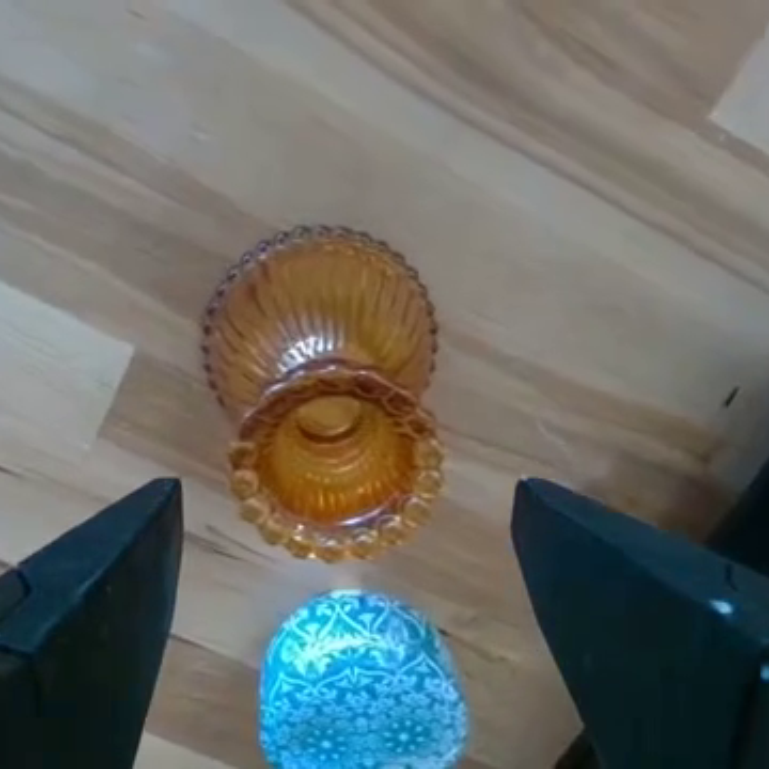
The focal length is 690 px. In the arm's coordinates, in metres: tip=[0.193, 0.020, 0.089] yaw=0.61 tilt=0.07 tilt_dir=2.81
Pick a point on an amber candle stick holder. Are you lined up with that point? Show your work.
Amber candle stick holder: at (321, 330)
Where the gripper would land: (353, 448)
Offset right in the picture ≈ -0.007 m
Offset up in the picture ≈ 0.016 m
Picture right, in the arm's axes = (cos(yaw), sin(yaw)) = (cos(0.61), sin(0.61)) = (0.820, 0.573)
Picture up, in the arm's axes = (-sin(yaw), cos(yaw)) = (-0.573, 0.820)
Move = offset right × picture right + offset up × picture up = -0.007 × (0.820, 0.573) + 0.016 × (-0.573, 0.820) = (-0.015, 0.009) m
Target = tip + move = (0.193, 0.020) + (-0.015, 0.009) = (0.178, 0.029) m
Length of the move = √((-0.015)² + 0.009²) = 0.017 m
Lined up (within 0.02 m)? 0.017 < 0.02, so yes
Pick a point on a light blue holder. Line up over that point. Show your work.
Light blue holder: at (359, 693)
Where the gripper would land: (353, 448)
Offset right in the picture ≈ 0.006 m
Offset up in the picture ≈ -0.093 m
Picture right, in the arm's axes = (cos(yaw), sin(yaw)) = (cos(0.61), sin(0.61)) = (0.820, 0.573)
Picture up, in the arm's axes = (-sin(yaw), cos(yaw)) = (-0.573, 0.820)
Move = offset right × picture right + offset up × picture up = 0.006 × (0.820, 0.573) + (-0.093) × (-0.573, 0.820) = (0.058, -0.073) m
Target = tip + move = (0.193, 0.020) + (0.058, -0.073) = (0.251, -0.053) m
Length of the move = √(0.058² + (-0.073)²) = 0.093 m
Already lined up (within 0.02 m)? 0.093 ≥ 0.02, so no
